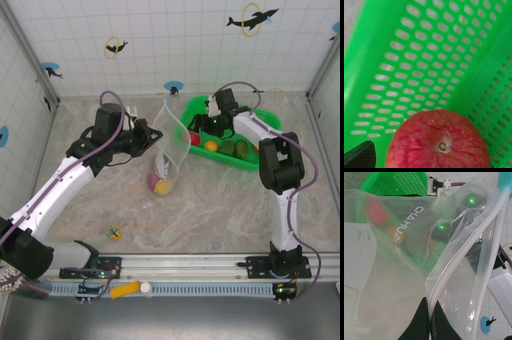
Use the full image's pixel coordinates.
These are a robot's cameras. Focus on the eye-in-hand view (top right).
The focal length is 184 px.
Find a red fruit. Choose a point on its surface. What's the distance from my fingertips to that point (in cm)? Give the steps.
Where the fingertips would meet: pixel (451, 149), depth ≈ 9.5 cm
Red fruit: pixel (438, 153), depth ≈ 10.7 cm
Forward = object depth - fingertip depth = 10.7 - 9.5 = 1.2 cm
Right of the fingertips ≈ -0.7 cm
Down from the fingertips ≈ 0.6 cm
Total distance = √(forward² + right² + down²) = √(1.2² + (-0.7)² + 0.6²) = 1.5 cm
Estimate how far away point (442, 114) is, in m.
0.126
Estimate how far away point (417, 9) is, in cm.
10.3
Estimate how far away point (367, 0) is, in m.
0.092
